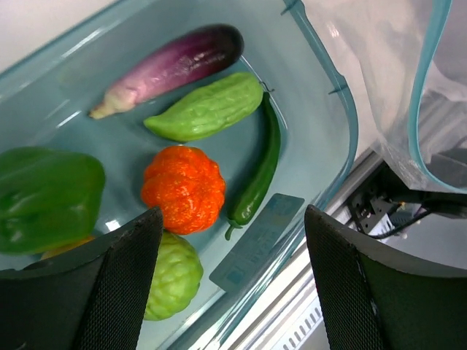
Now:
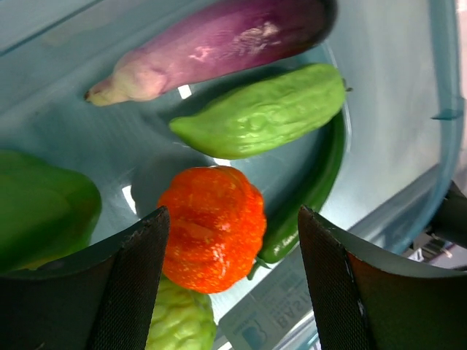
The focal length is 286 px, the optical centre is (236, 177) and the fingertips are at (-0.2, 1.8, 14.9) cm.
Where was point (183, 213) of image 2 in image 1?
[159, 171]
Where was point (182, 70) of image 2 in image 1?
[146, 86]
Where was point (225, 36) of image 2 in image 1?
[169, 62]
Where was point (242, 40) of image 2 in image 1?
[181, 64]
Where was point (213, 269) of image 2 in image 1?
[184, 204]
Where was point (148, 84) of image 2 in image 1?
[126, 98]
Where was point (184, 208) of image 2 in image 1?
[159, 168]
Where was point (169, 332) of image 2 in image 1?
[163, 258]
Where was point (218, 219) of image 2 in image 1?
[182, 168]
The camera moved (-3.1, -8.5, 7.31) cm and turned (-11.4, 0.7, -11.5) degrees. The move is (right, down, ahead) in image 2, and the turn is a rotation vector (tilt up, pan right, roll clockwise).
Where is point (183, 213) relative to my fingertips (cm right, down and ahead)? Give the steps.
Match in image 1: (159, 171)
Lens distortion: small
Corrected for the turn = (159, 171) rotated by (11.4, -0.7, 11.5) degrees = (162, 97)
Shift in y = 97 - 213 = -116 px
Pixels from centre = 97 - 177 = -80 px
Depth = (focal length * move down - pixels from centre * move ahead) / shift = (286 * (-8.5) - (-80) * 7.31) / (-116) = (-2431 - (-584.8)) / (-116) = -1846.2 / (-116) = 15.9 cm
Right of the camera = (x - centre x) * depth / focal length = (183 - 236) * 15.9 / 286 = -2.9 cm
Down from the camera = (y - centre y) * depth / focal length = (213 - 177) * 15.9 / 286 = 2.0 cm
Offset = (right, down, depth) - fingertips = (-2.9, 2.0, 15.9) - (-0.2, 1.8, 14.9) = (-2.7, 0.2, 1.0) cm
Between the fingers? maybe
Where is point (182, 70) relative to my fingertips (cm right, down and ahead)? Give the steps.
Match in image 1: (146, 86)
Lens distortion: small
Corrected for the turn = (146, 86) rotated by (11.4, -0.7, 11.5) degrees = (161, -1)
Shift in y = -1 - 70 = -71 px
Pixels from centre = -1 - 177 = -178 px
Depth = (focal length * move down - pixels from centre * move ahead) / shift = (286 * (-8.5) - (-178) * 7.31) / (-71) = (-2431 - (-1301.18)) / (-71) = -1129.82 / (-71) = 15.9 cm
Right of the camera = (x - centre x) * depth / focal length = (182 - 236) * 15.9 / 286 = -3.0 cm
Down from the camera = (y - centre y) * depth / focal length = (70 - 177) * 15.9 / 286 = -5.9 cm
Offset = (right, down, depth) - fingertips = (-3.0, -5.9, 15.9) - (-0.2, 1.8, 14.9) = (-2.8, -7.7, 1.0) cm
Between the fingers? no
